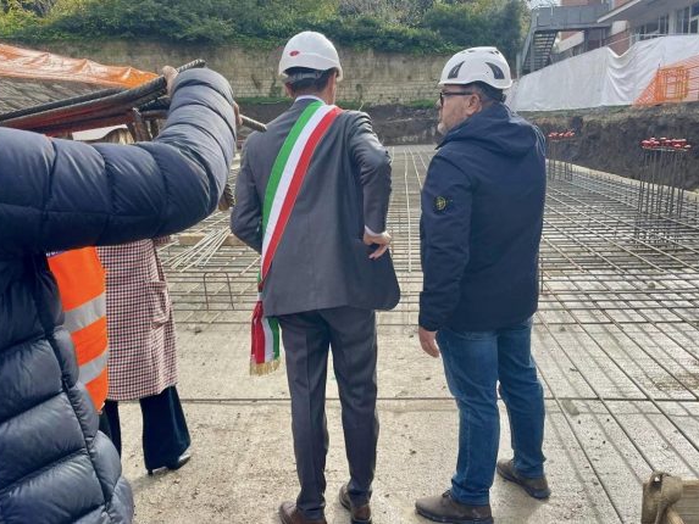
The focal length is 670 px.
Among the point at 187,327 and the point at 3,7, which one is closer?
the point at 187,327

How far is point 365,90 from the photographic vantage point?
116ft

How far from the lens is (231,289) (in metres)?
5.72

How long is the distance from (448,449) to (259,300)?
1199 mm

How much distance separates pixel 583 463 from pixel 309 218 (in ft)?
5.48

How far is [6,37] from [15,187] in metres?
36.0

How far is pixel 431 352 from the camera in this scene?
257 centimetres

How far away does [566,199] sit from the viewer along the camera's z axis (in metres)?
10.6

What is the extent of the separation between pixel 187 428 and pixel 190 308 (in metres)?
2.38

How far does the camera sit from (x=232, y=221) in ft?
8.54

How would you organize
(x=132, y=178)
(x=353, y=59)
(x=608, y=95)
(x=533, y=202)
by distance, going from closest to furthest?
(x=132, y=178) → (x=533, y=202) → (x=608, y=95) → (x=353, y=59)

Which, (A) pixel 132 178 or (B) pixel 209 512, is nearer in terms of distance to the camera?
(A) pixel 132 178

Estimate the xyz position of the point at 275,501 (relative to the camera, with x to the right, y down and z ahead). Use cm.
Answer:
(-31, 99, 274)

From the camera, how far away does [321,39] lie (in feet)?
8.06

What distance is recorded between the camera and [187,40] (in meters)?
33.0

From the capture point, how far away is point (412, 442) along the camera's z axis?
3176 mm

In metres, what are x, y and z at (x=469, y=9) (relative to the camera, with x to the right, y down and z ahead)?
(6.88, -14.61, 38.82)

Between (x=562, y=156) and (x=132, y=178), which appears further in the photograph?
(x=562, y=156)

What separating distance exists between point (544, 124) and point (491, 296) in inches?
794

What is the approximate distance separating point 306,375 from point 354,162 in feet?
2.68

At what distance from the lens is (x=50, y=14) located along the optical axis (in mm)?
37507

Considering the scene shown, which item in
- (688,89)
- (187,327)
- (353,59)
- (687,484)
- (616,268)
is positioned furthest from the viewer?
(353,59)

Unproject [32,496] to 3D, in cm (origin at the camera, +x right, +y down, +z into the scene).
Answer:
(-53, 39, 109)
